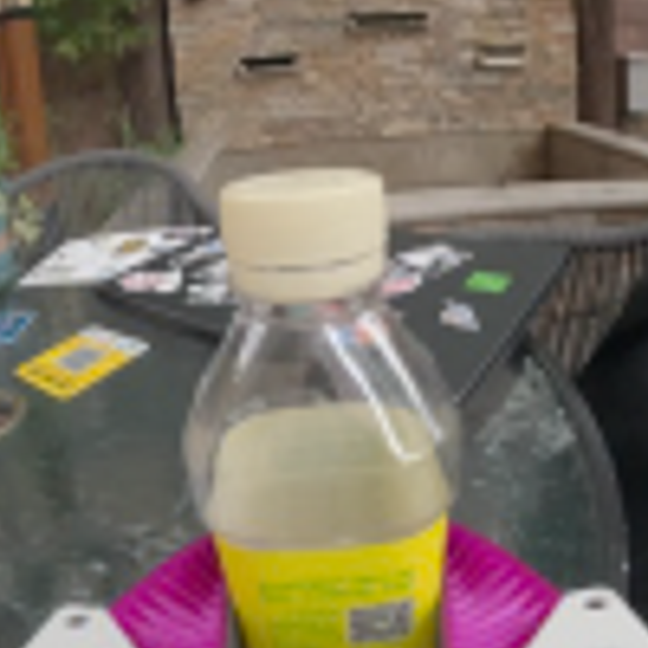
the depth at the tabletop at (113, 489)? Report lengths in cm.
29.2 centimetres

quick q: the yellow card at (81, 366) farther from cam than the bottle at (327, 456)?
yes

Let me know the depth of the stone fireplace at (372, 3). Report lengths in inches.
118.9 inches

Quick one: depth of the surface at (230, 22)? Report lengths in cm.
299.5 centimetres

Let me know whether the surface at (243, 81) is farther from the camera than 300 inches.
no

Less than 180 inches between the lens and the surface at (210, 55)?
yes

